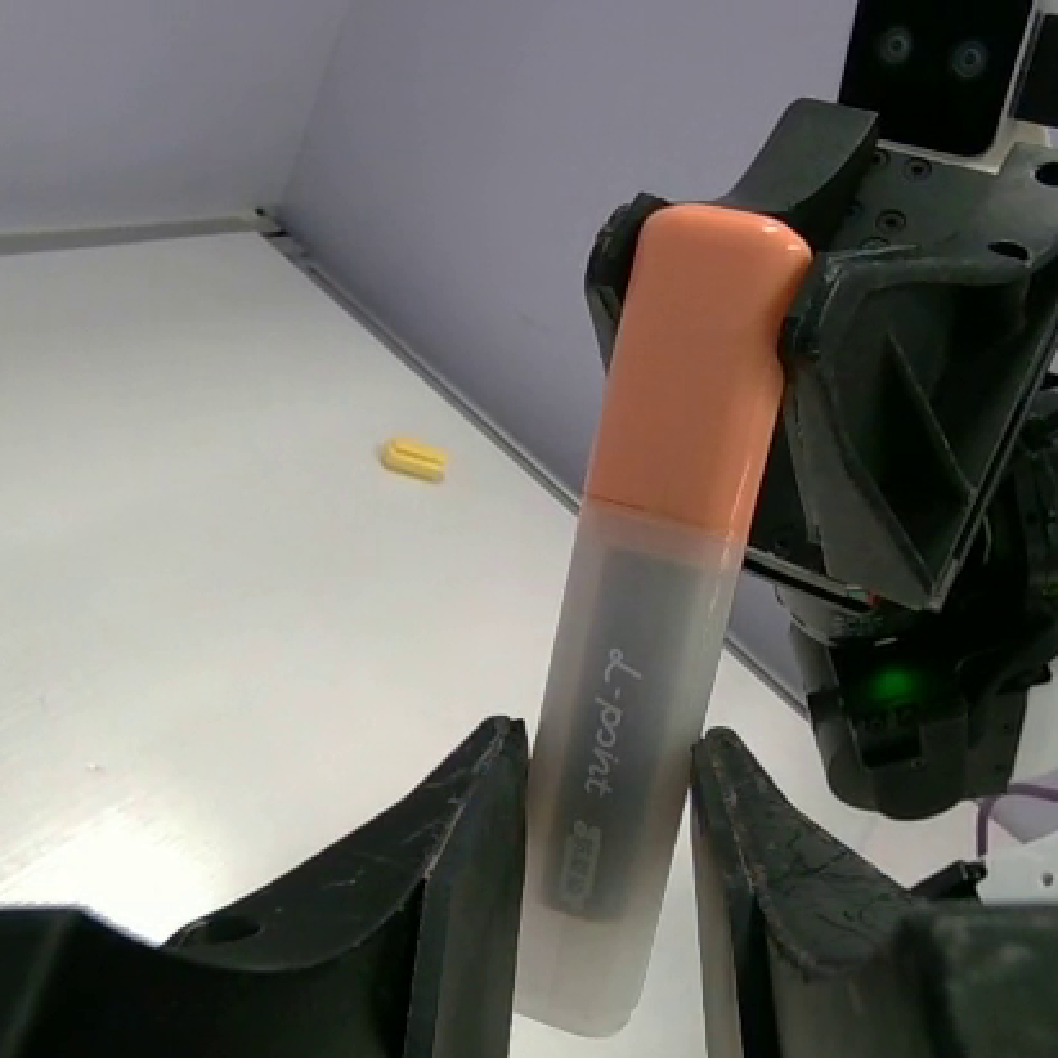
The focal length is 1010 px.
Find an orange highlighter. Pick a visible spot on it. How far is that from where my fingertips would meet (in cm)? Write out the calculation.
Where the fingertips would meet: at (611, 742), depth ≈ 14.9 cm
Orange highlighter: at (691, 397), depth ≈ 12.9 cm
Ahead = object depth - fingertip depth = 12.9 - 14.9 = -2.0 cm
Right of the fingertips ≈ 1.1 cm
Down from the fingertips ≈ -4.6 cm
Total distance = sqrt(ahead^2 + right^2 + down^2) = sqrt((-2.0)^2 + 1.1^2 + (-4.6)^2) = 5.1 cm
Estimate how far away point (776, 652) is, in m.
0.845
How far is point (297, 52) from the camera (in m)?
0.787
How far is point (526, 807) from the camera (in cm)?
14.1
